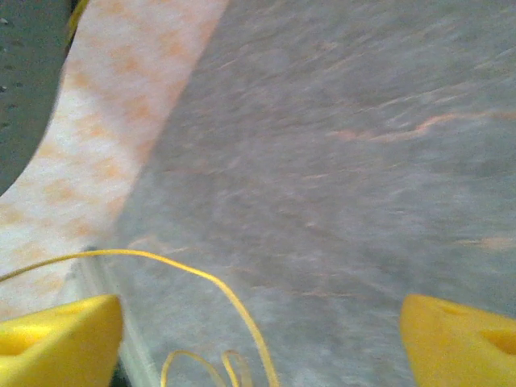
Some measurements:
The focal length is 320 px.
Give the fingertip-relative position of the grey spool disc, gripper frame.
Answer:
left by 5.4 centimetres; up by 7.5 centimetres; forward by 1.5 centimetres
